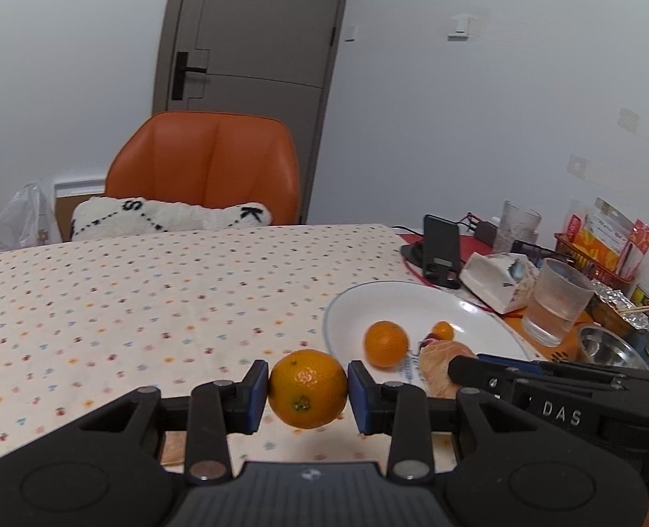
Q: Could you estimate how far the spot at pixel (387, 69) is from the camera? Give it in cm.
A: 129.5cm
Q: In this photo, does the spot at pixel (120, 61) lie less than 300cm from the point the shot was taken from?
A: Yes
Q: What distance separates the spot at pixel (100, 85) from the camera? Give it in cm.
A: 117.0cm
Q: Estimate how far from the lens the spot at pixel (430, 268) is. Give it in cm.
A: 49.7cm
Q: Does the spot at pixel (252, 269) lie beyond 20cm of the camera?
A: Yes
